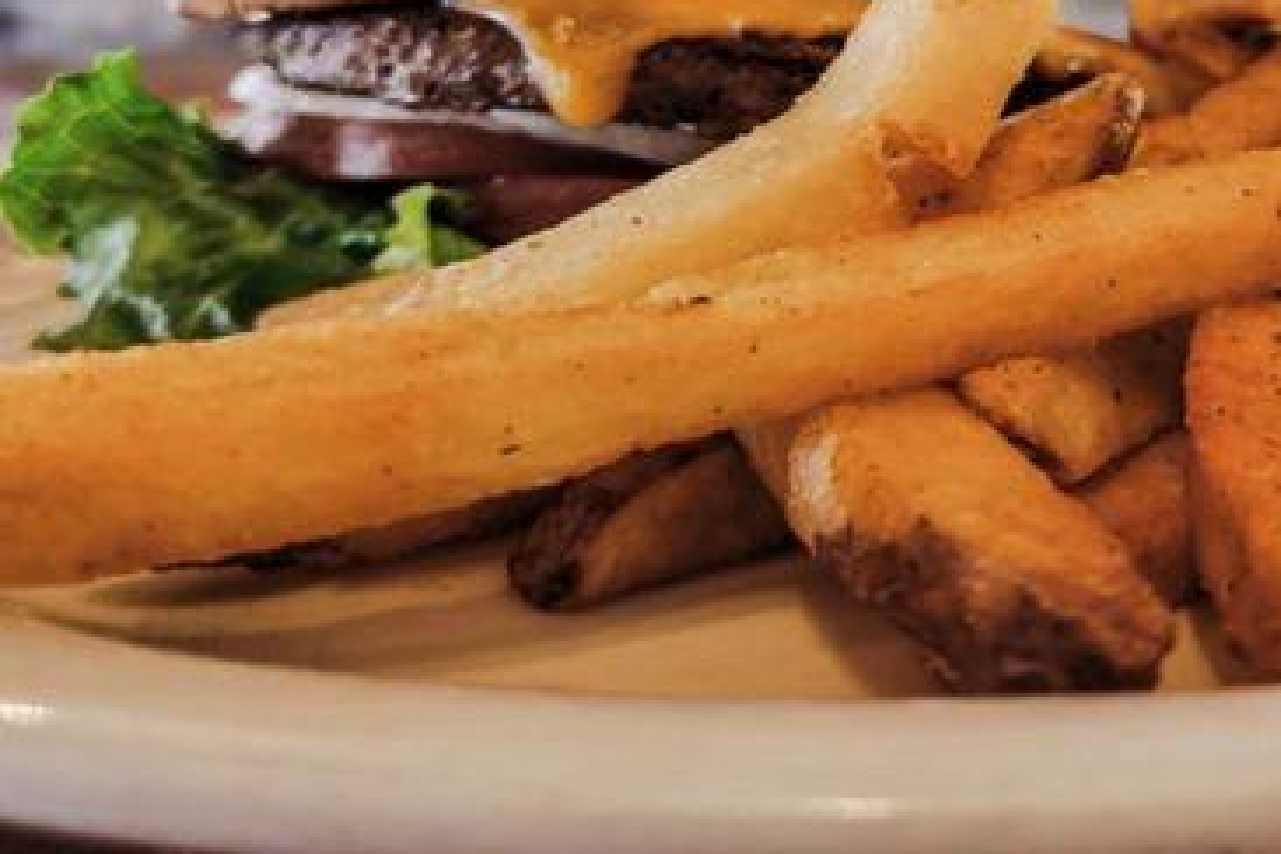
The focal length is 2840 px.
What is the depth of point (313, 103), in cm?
42.0
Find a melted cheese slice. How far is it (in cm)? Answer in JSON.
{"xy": [691, 12], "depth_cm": 38.0}
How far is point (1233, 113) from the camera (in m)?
0.34
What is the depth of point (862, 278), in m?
0.29
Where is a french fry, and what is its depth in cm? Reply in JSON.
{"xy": [852, 117], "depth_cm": 31.4}
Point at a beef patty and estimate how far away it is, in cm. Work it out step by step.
Location: (509, 82)
Endpoints: (250, 40), (1076, 82)
Size in the image = √((1076 − 250)² + (82 − 40)²) = 827 px
Actual size ≈ 11.3 cm
Distance from the camera = focal length × actual size ÷ size in the image = 2840 × 11.3 ÷ 827 = 38.8 cm
